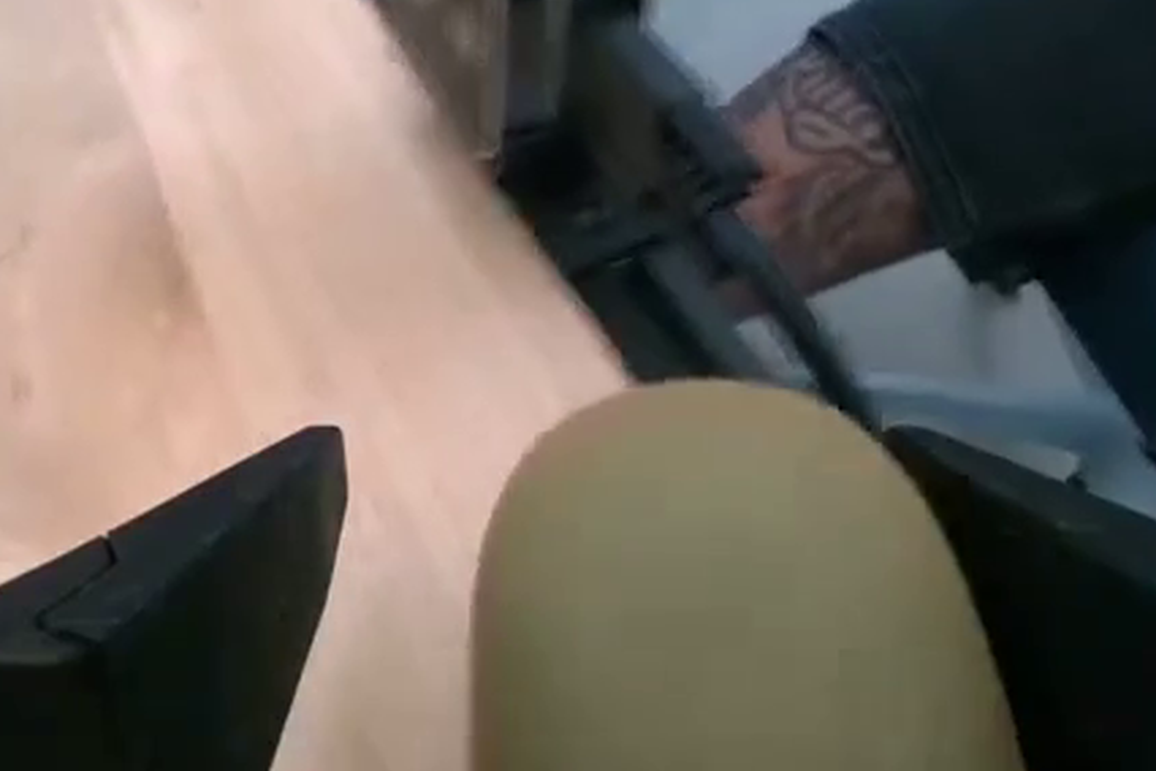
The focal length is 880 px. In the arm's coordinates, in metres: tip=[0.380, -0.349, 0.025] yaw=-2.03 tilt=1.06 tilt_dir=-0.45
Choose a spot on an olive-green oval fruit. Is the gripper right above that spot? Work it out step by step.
Olive-green oval fruit: pixel (753, 598)
Spot straight below the gripper: (623, 474)
Gap right in the picture ≈ 0.008 m
Gap up in the picture ≈ -0.026 m
Picture right, in the arm's axes = (cos(yaw), sin(yaw)) = (cos(-2.03), sin(-2.03)) = (-0.443, -0.896)
Picture up, in the arm's axes = (-sin(yaw), cos(yaw)) = (0.896, -0.443)
Move = gap right × picture right + gap up × picture up = 0.008 × (-0.443, -0.896) + (-0.026) × (0.896, -0.443) = (-0.027, 0.004) m
Goal = tip + move = (0.380, -0.349) + (-0.027, 0.004) = (0.353, -0.345) m
Distance to move = √((-0.027)² + 0.004²) = 0.027 m
Lined up (within 0.02 m)? 0.027 ≥ 0.02, so no
